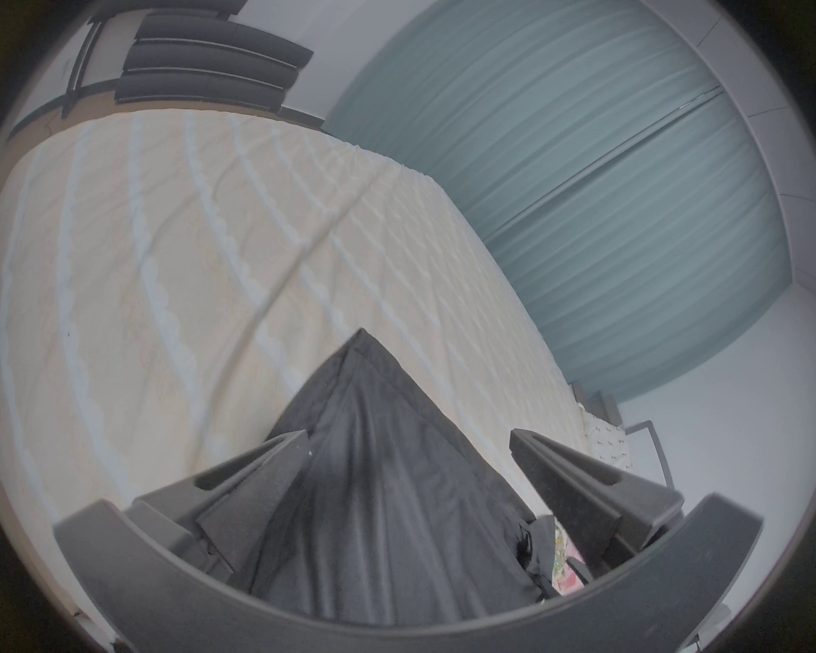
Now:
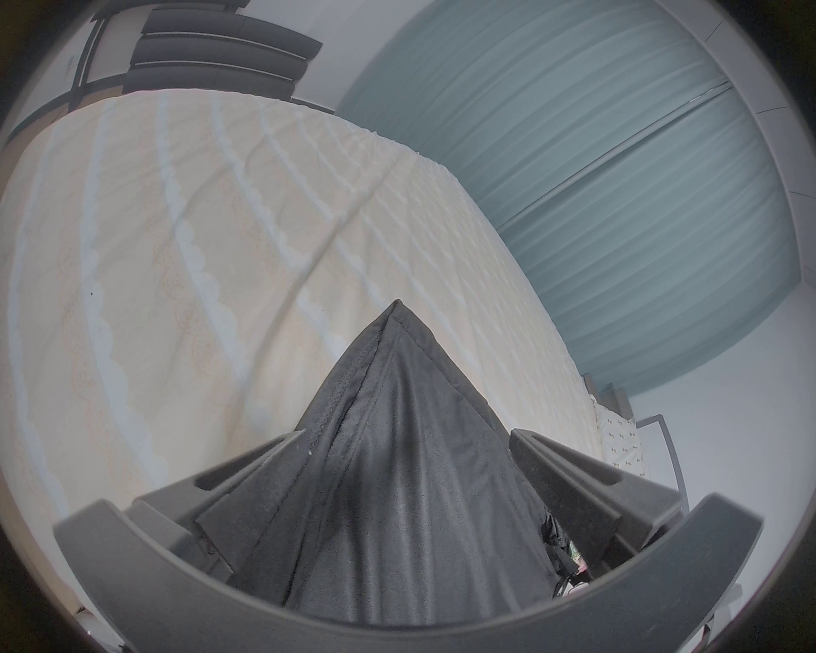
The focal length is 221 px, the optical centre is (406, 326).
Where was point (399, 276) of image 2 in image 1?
[367, 302]
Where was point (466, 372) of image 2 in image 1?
[436, 396]
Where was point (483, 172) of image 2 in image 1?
[471, 181]
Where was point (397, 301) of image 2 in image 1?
[360, 330]
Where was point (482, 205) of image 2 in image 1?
[470, 214]
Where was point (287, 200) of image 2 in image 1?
[253, 228]
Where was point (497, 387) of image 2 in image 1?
[471, 408]
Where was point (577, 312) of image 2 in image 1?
[566, 320]
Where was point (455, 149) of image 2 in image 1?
[444, 158]
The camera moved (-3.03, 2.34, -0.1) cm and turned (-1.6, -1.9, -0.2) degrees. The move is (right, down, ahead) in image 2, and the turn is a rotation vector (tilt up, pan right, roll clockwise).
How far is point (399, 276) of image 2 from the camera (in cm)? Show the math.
Same point in image 1: (367, 302)
Lens distortion: small
Without the rotation = (367, 302) rotated by (1.6, 1.9, 0.2) degrees = (374, 296)
Parallax in x = 374 - 399 = -25 px
Pixels from centre = 374 - 406 = -32 px
Depth = (focal length * move right - pixels from centre * move ahead) / parallax = (221 * (-3.03) - (-32) * (-0.1)) / (-25) = (-669.63 - 3.2) / (-25) = -672.83 / (-25) = 26.9 cm
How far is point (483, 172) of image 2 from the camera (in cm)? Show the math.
Same point in image 1: (471, 181)
Lens distortion: too large to triangulate
Depth by eye: about 117.6 cm
